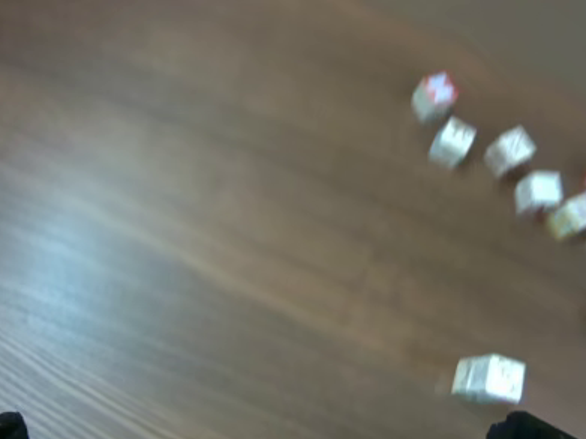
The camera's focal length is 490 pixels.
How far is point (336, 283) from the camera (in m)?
0.466
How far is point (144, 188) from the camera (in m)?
0.473
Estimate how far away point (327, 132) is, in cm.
51.7
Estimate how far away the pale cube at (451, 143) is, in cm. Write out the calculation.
Actual size: about 4.4 cm
Endpoints: (442, 163), (462, 123)
Size in pixels = sqrt((462 - 442)^2 + (163 - 123)^2) = 45 px
Depth = focal length * actual size / size in pixels = 490 * 4.4 / 45 = 47.9 cm
